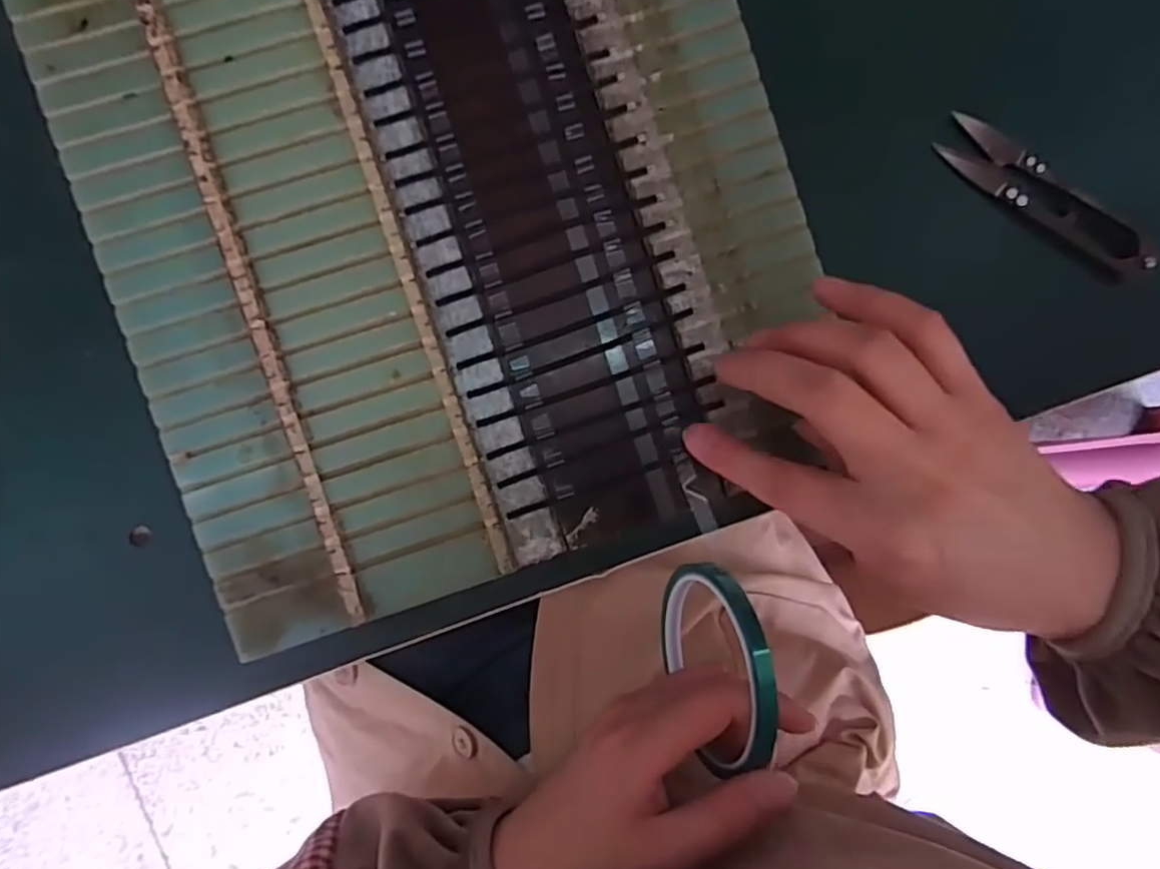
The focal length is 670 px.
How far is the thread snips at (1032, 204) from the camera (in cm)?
27.4
